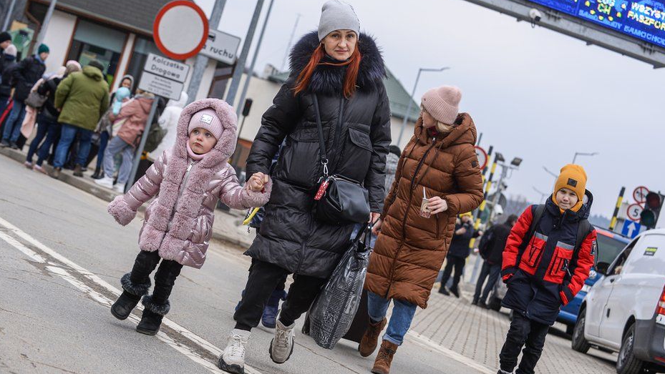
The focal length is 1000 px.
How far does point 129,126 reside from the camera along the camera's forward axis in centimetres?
1671

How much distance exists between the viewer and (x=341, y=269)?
5.75 m

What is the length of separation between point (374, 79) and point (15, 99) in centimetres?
1405

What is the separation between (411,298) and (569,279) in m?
1.28

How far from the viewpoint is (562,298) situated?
7571 mm

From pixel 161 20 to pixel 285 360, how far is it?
26.0ft

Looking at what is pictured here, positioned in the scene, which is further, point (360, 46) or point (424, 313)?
point (424, 313)

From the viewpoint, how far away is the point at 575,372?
473 inches

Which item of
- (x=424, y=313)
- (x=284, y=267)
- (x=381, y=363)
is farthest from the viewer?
(x=424, y=313)

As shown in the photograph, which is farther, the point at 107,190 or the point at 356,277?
the point at 107,190

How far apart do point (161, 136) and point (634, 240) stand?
7.33 metres

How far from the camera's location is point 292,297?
5904 millimetres

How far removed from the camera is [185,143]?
19.9ft

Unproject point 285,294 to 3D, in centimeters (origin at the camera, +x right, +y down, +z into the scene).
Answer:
(-41, 94, 868)

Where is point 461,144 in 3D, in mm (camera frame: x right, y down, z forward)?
(964, -316, 7454)

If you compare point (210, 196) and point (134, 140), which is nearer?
point (210, 196)

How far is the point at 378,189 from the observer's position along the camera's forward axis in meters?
6.01

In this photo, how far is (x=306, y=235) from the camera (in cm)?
561

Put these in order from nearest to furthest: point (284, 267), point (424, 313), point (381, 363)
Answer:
point (284, 267)
point (381, 363)
point (424, 313)

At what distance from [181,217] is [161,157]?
47 cm

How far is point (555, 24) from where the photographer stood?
62.9 feet

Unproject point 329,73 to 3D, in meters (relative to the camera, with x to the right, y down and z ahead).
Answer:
(-0.02, -0.65, 5.70)

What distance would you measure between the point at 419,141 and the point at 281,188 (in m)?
2.28
